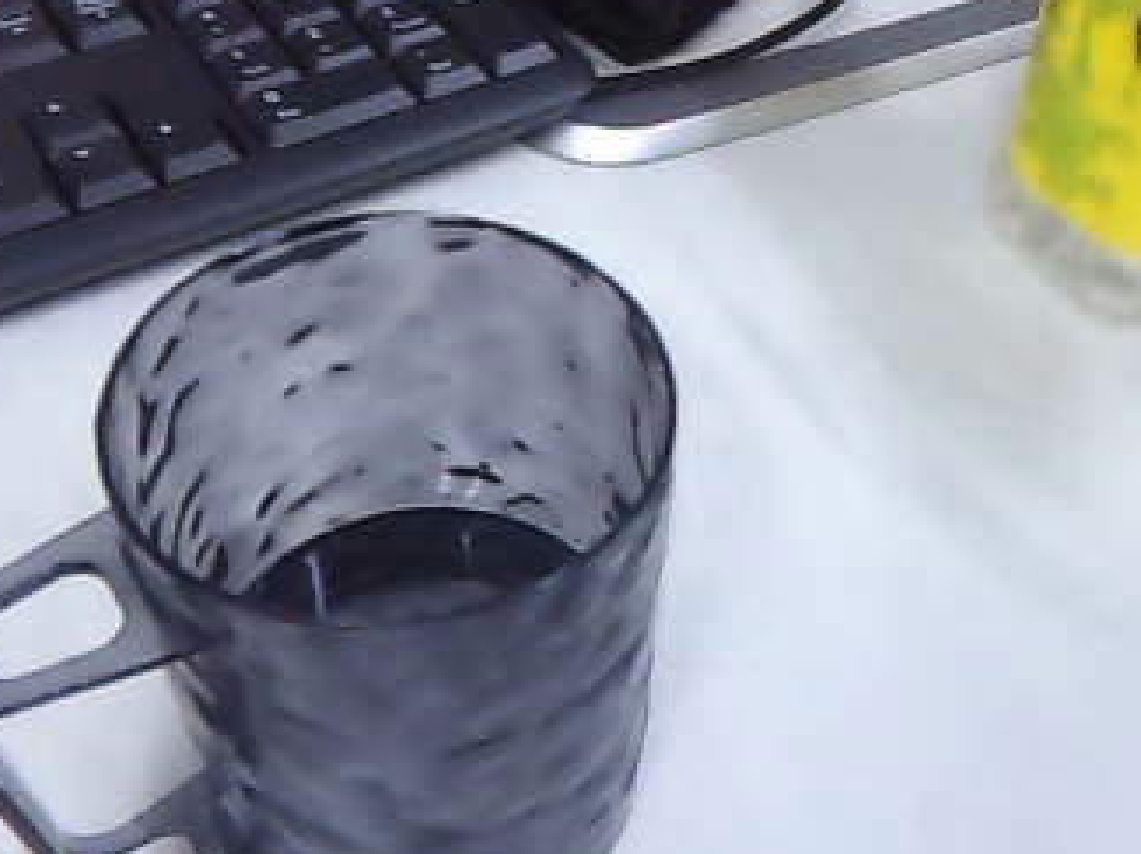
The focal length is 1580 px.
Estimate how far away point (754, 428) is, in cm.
34.4
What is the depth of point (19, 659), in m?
0.294
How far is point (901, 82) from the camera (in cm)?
42.9
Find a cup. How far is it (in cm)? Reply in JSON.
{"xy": [383, 435], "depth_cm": 26.5}
